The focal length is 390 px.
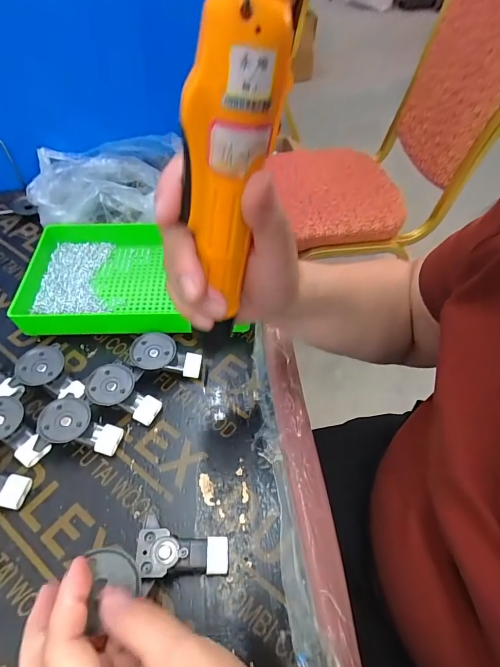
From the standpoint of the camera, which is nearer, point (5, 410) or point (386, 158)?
point (5, 410)

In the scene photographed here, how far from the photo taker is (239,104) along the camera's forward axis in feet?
0.576

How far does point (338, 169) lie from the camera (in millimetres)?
1132

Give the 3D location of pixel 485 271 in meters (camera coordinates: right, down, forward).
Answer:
(0.154, -0.039, 0.260)

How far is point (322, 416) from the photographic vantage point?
102.7 centimetres

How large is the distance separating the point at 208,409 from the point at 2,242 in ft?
1.252

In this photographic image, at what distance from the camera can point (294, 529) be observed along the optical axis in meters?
0.290

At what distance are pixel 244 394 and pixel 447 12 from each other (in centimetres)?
116.2

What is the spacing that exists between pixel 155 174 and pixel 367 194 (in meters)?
0.732

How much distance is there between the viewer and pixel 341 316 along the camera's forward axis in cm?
33.4

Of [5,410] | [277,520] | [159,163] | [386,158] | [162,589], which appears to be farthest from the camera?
[386,158]

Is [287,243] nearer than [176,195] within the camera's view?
No

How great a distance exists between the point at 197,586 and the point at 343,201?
0.978 m

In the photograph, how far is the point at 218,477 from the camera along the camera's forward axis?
0.322 m

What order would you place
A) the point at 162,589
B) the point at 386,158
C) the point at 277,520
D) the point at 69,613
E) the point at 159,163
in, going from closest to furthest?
the point at 69,613 → the point at 162,589 → the point at 277,520 → the point at 159,163 → the point at 386,158

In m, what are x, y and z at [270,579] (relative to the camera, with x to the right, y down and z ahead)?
(0.016, 0.185, 0.271)

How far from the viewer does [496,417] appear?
20.6 centimetres

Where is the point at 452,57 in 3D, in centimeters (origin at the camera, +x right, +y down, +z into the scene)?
(48.1, -64.7, 100.4)

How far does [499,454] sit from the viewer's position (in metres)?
0.196

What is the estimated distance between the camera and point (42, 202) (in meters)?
0.478

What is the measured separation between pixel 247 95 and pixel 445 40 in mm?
1150

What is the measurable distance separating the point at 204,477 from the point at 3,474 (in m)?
0.169

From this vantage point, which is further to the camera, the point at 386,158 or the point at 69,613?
the point at 386,158
